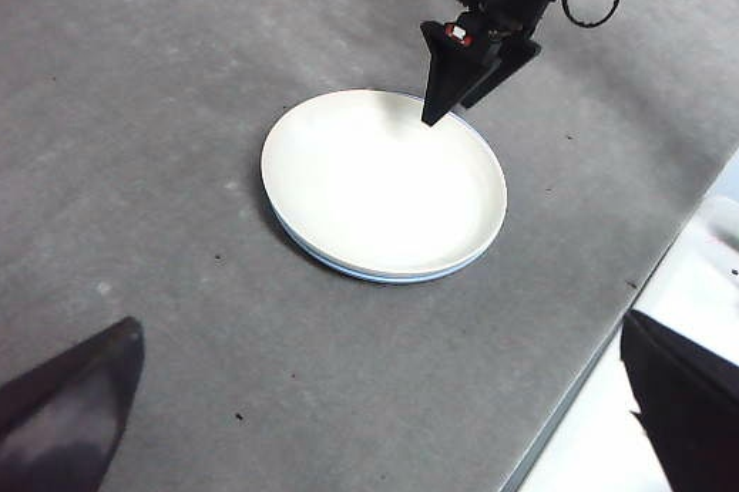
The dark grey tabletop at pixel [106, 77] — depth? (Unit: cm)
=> around 58.9 cm
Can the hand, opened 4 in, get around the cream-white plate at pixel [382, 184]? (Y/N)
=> N
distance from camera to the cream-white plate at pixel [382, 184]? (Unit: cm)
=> around 54.5 cm
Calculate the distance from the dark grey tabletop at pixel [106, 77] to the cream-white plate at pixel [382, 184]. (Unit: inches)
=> around 10.7 in
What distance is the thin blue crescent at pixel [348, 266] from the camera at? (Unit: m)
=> around 0.486 m
